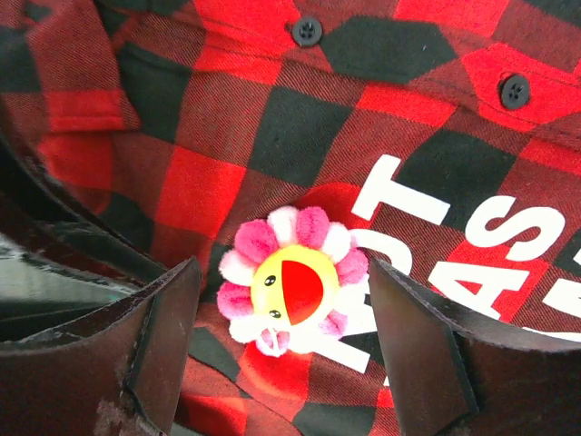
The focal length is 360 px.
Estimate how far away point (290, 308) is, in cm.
16.2
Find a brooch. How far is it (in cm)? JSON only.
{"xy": [290, 286], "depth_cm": 15.9}
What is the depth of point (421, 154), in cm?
15.2
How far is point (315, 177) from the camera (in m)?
0.16
